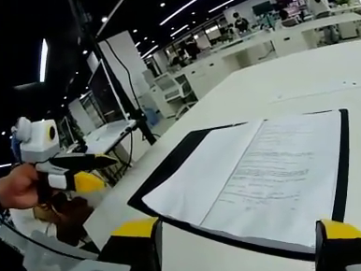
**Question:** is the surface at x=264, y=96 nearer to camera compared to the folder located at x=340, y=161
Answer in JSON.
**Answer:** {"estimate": false}

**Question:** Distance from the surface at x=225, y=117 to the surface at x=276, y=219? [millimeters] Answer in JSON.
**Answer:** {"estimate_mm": 439}

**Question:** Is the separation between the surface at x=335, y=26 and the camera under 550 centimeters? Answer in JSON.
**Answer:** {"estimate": true}

